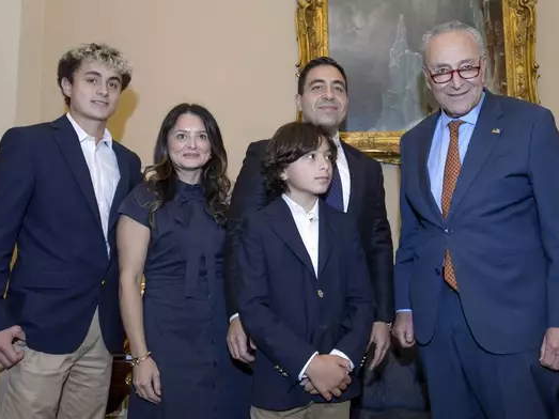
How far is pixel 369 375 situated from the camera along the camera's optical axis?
2691mm

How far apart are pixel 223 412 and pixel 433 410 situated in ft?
2.27

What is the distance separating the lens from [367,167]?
84.2 inches

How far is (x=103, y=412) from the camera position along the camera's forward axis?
207 cm

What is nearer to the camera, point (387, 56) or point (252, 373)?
point (252, 373)

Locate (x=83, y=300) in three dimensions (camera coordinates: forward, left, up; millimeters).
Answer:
(1937, 677, -316)

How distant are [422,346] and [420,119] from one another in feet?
5.09

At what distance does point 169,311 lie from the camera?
6.18ft

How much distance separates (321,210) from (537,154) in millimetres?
680

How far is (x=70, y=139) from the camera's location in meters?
2.01

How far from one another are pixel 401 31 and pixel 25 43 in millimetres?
2010

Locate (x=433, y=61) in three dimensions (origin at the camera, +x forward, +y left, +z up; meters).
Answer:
(1.80, -0.50, 0.48)

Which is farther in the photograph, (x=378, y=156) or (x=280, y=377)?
(x=378, y=156)

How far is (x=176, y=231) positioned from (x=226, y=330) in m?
0.38

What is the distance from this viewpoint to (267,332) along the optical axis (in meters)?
1.67

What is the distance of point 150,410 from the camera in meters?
1.86

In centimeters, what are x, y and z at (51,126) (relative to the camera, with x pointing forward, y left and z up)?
(202, 82, 30)

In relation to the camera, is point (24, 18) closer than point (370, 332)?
No

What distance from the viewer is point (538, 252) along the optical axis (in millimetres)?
1672

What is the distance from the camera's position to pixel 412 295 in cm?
189

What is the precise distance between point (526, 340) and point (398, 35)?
1.97 m
